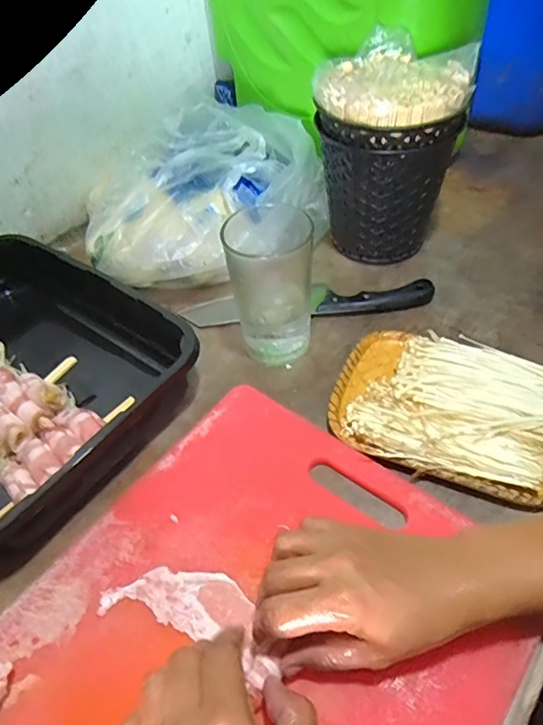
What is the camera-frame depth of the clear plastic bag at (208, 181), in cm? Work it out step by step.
Edge pixels: (88, 197), (327, 197)
True size across the line of sight ~ 25.7 cm
Size in the image = 327 - 88 = 239 px
Focal length ~ 520 px
Distance = focal length * true size / size in the image = 520 * 25.7 / 239 = 55.9 cm
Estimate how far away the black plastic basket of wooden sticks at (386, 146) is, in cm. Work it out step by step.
Edge pixels: (380, 26), (380, 265)
True size across the line of sight ~ 24.3 cm
Size in the image = 265 - 26 = 239 px
Distance = focal length * true size / size in the image = 520 * 24.3 / 239 = 52.9 cm
